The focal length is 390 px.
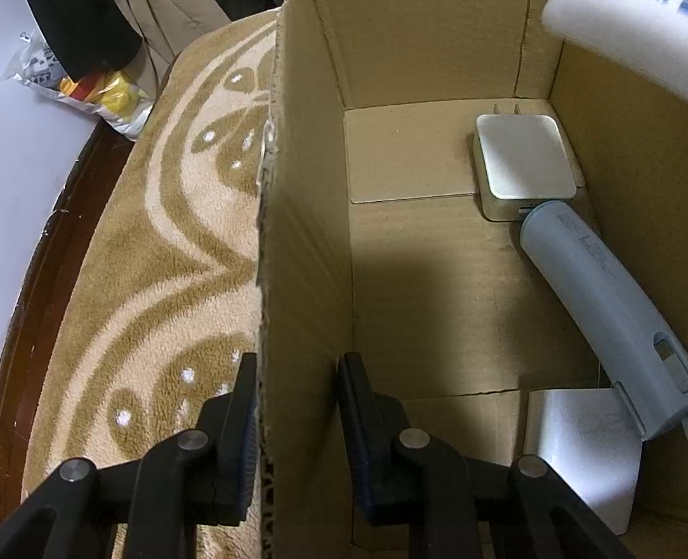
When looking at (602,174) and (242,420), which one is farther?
(602,174)

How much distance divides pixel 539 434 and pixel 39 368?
1.08 meters

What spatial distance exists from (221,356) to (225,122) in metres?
0.19

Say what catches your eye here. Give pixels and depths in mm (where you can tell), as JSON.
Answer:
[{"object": "bottle", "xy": [654, 35]}, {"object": "white plug-in charger", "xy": [528, 161], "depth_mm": 166}, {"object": "silver block", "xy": [583, 447], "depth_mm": 114}, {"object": "open cardboard box", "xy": [432, 28], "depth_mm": 164}]

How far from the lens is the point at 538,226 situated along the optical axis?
15.7 centimetres

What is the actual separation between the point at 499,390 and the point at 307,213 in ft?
0.37

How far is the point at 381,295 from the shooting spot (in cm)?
18.2

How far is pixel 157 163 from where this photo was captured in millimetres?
290

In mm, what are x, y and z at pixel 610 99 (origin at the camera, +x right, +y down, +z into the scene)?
(128, -81, 138)

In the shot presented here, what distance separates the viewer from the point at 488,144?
0.17 meters

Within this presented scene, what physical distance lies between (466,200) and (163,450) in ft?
0.57

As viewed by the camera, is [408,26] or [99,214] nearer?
[408,26]

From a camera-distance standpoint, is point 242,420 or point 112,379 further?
point 112,379

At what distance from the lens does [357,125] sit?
217 mm

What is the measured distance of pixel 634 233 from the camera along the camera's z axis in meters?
0.14

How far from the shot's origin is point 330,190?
0.501 feet

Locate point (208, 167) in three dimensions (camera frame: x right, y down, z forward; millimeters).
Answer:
(-98, -82, 266)

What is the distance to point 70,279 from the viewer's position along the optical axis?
869 millimetres
